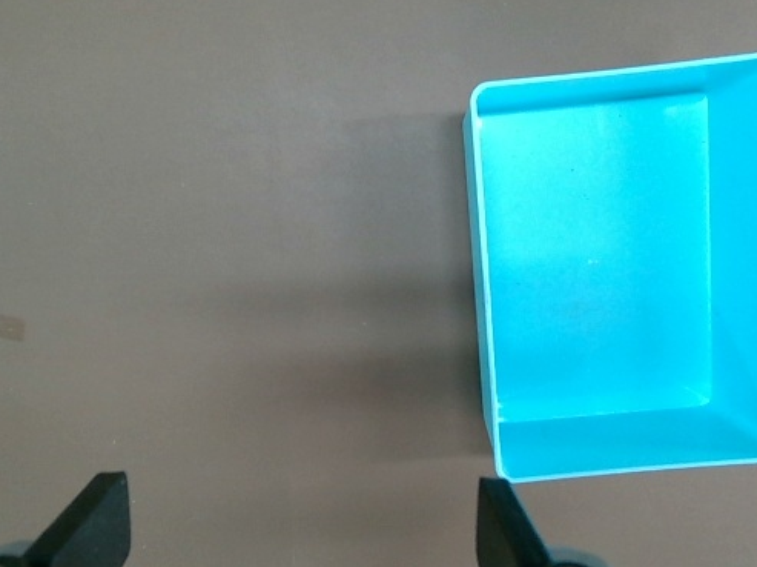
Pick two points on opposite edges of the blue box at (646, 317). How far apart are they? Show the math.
Physical span: about 31.7 cm
Edges: (629, 70), (657, 470)
Apparent span = sqrt((657 - 629)^2 + (470 - 70)^2) = 401 px
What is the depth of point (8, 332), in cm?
58.4
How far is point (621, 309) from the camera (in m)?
0.559
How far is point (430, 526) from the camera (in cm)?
59.3
